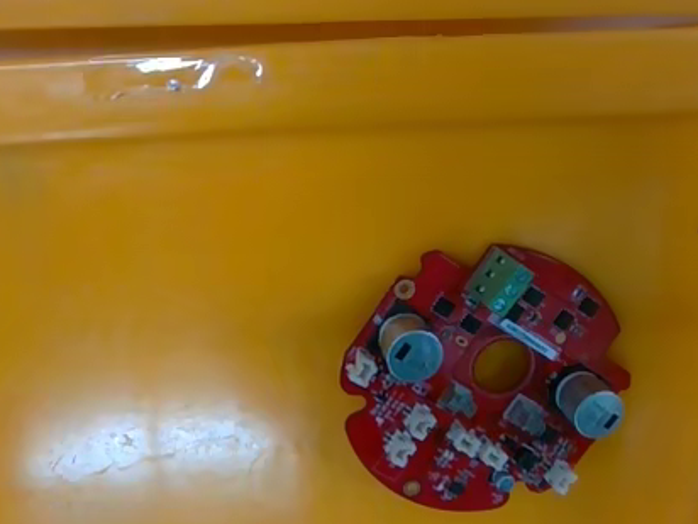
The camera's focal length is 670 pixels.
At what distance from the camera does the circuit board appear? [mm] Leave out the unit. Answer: 212
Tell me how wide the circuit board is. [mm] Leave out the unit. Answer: 87
